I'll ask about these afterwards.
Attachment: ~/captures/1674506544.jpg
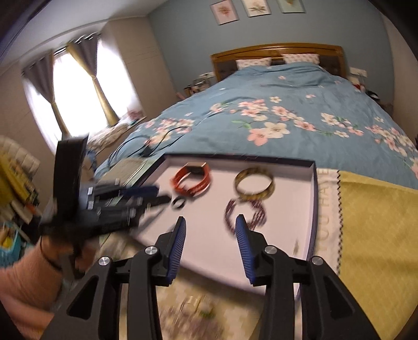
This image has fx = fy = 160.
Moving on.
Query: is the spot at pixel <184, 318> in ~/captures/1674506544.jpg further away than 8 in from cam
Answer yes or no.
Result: no
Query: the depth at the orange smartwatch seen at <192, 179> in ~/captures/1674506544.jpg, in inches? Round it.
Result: 12
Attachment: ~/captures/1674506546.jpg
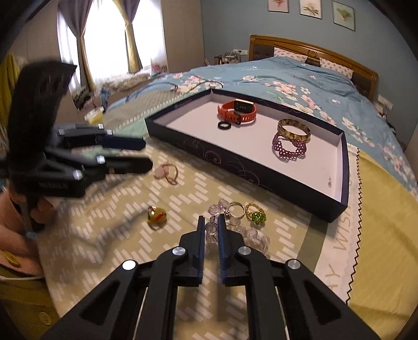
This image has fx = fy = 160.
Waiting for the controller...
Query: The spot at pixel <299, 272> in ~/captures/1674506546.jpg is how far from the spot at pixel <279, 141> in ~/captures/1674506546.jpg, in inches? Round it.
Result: 7
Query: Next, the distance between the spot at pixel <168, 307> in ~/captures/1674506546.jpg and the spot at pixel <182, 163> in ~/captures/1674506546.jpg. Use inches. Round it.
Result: 7
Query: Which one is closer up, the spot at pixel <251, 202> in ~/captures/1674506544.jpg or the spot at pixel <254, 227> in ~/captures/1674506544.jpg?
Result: spot at pixel <254, 227> in ~/captures/1674506544.jpg
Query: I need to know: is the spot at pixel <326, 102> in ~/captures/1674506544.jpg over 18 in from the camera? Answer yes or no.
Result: yes
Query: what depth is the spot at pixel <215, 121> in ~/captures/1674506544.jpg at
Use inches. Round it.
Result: 23
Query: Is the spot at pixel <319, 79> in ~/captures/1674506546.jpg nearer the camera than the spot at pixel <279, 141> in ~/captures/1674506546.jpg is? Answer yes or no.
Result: no
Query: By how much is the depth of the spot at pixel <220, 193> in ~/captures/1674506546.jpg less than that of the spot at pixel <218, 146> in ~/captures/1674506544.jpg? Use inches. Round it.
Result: 13
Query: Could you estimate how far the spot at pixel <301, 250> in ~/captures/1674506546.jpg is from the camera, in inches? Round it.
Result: 5
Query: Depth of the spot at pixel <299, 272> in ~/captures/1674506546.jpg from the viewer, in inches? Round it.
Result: 2
